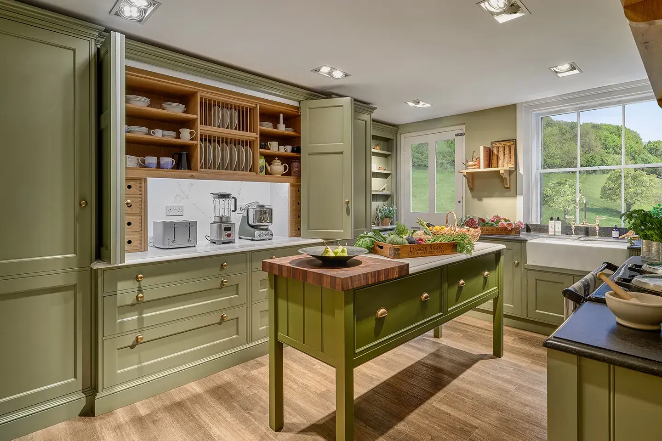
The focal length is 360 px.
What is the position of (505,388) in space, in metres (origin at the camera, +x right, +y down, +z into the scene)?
(1.21, 1.16, 2.49)

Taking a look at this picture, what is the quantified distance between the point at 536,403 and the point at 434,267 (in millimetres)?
1149

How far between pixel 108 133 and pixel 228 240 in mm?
1278

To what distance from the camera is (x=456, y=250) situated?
2.46 m

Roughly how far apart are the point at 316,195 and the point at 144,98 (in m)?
1.74

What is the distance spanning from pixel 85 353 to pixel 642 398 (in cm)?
273

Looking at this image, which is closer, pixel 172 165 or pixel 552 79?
pixel 172 165

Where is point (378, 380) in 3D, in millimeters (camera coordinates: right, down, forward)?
(348, 1172, 2641)

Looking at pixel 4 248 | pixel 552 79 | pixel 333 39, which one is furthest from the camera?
pixel 552 79

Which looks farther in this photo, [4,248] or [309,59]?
[309,59]

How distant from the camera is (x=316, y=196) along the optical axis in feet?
12.2

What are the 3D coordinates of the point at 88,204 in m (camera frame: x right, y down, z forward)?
(-1.55, -0.10, 2.30)

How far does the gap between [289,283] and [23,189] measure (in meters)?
1.64

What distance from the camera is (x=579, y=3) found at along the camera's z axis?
2.14 metres

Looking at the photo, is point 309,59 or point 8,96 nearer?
point 8,96

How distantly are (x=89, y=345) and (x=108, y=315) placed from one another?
229 millimetres

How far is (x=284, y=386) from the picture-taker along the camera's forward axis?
8.55 feet

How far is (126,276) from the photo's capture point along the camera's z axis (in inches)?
92.7

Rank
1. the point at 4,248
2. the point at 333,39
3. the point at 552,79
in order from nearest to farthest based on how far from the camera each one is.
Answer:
the point at 4,248 → the point at 333,39 → the point at 552,79

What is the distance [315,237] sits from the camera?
373cm

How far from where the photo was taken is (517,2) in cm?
213

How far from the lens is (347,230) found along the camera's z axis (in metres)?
3.66

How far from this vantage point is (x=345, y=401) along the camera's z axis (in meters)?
1.72
